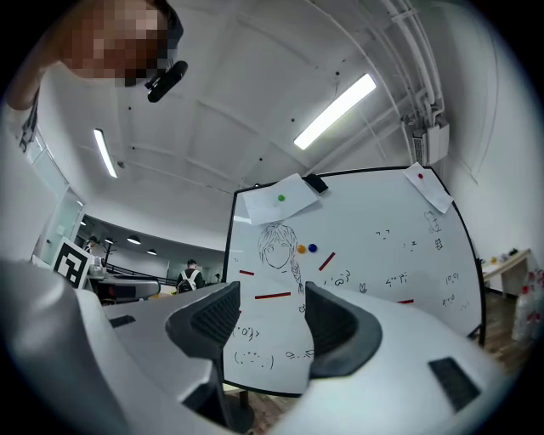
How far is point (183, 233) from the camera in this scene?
10.428ft

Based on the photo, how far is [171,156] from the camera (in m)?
2.227

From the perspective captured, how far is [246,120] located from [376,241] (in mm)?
2411

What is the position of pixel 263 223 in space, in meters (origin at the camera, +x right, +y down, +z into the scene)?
(-0.033, 0.025, 0.547)

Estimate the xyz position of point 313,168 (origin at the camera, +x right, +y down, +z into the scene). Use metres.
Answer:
(0.958, -1.140, 2.773)

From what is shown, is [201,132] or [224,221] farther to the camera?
[224,221]

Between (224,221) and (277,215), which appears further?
(224,221)

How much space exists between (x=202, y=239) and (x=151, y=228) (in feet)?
4.766

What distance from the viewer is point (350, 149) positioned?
221.8cm

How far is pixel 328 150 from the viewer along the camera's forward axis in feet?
7.797

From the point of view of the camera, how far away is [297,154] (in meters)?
2.517

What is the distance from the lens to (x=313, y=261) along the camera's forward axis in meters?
0.419

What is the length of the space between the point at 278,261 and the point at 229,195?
3.559 meters

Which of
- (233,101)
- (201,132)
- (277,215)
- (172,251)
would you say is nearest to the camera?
(277,215)

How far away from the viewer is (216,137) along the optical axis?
2050 mm

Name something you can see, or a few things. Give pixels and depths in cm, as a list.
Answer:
- green magnet (280, 198): 58.1 cm

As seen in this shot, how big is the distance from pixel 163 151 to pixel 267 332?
11.040ft

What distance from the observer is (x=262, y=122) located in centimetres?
191.5
